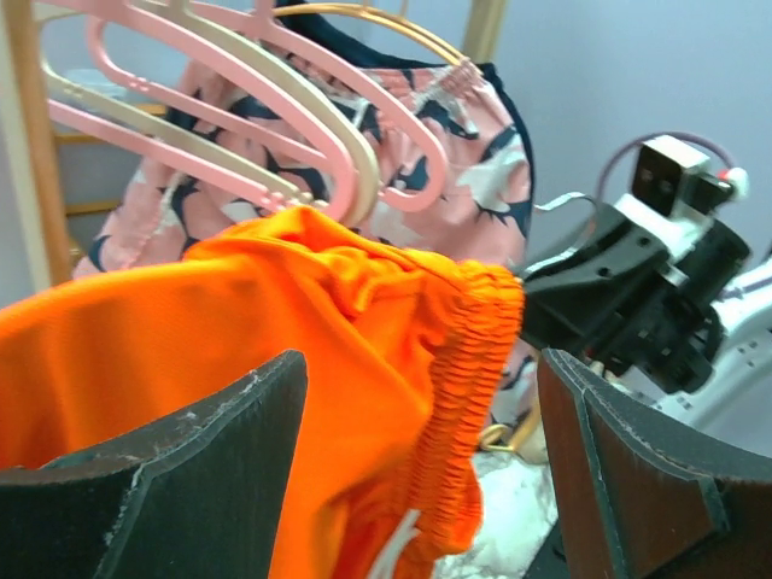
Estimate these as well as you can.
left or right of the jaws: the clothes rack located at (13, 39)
left

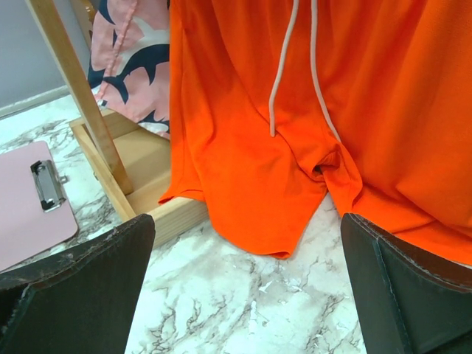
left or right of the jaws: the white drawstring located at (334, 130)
right

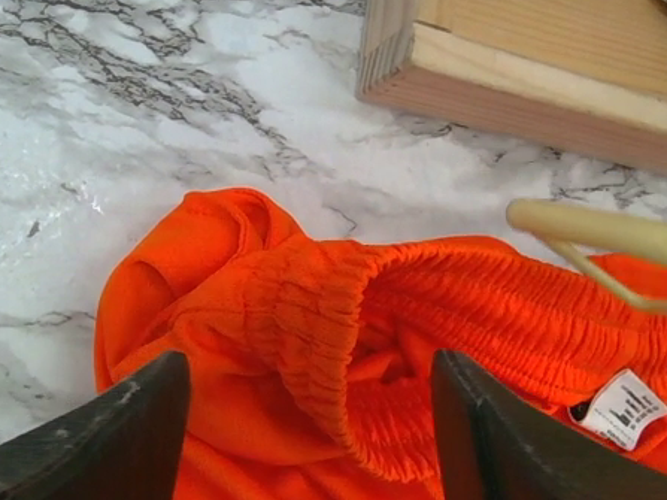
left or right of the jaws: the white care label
right

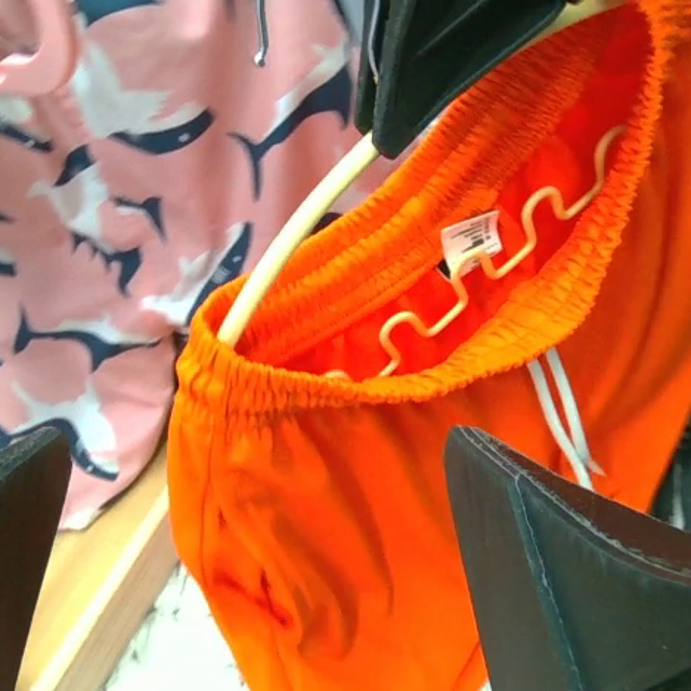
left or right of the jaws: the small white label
right

